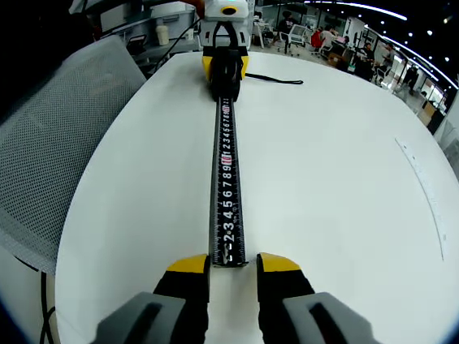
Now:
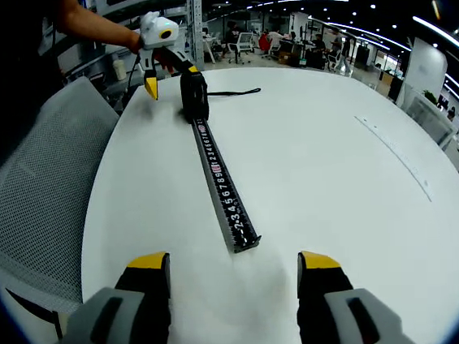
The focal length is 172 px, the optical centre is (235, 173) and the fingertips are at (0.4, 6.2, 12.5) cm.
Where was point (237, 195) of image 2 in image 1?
[239, 200]
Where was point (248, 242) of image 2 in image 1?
[234, 263]
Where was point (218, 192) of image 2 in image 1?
[218, 190]
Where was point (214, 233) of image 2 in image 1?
[201, 235]
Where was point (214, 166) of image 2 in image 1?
[225, 157]
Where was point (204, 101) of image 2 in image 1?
[235, 80]
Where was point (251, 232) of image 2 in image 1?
[240, 252]
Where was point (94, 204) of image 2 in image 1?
[93, 166]
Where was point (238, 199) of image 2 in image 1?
[239, 204]
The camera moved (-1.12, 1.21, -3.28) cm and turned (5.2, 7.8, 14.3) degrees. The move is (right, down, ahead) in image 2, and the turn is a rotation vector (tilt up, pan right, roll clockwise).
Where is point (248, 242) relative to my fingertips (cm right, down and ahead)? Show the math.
In image 1: (234, 263)
Lens distortion: large, but it has little effect on this depth
Corrected for the turn = (234, 263) rotated by (-5.2, -7.8, -14.3) degrees = (236, 284)
Parallax in y = 284 - 242 = 42 px
Pixels from centre = 284 - 173 = 111 px
Depth = (focal length · move down - pixels from centre · move ahead) / parallax = (172 · 1.21 - 111 · (-3.28)) / 42 = (208.12 - (-364.08)) / 42 = 572.2 / 42 = 13.6 cm
Right of the camera ≈ 1.2 cm
Down from the camera ≈ 5.7 cm
From the fingertips = (right, down, depth) - fingertips = (1.2, 5.7, 13.6) - (0.4, 6.2, 12.5) = (0.8, -0.5, 1.1) cm
Would closing now pinch that exact spot? maybe
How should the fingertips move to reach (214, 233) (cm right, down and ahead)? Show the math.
In image 1: (201, 235)
Lens distortion: small
Corrected for the turn = (201, 235) rotated by (-5.2, -7.8, -14.3) degrees = (194, 266)
Parallax in y = 266 - 233 = 33 px
Pixels from centre = 266 - 173 = 93 px
Depth = (focal length · move down - pixels from centre · move ahead) / parallax = (172 · 1.21 - 93 · (-3.28)) / 33 = (208.12 - (-305.04)) / 33 = 513.16 / 33 = 15.6 cm
Right of the camera ≈ -1.9 cm
Down from the camera ≈ 5.6 cm
From the fingertips = (right, down, depth) - fingertips = (-1.9, 5.6, 15.6) - (0.4, 6.2, 12.5) = (-2.3, -0.6, 3.1) cm
Would closing now pinch that exact spot? no
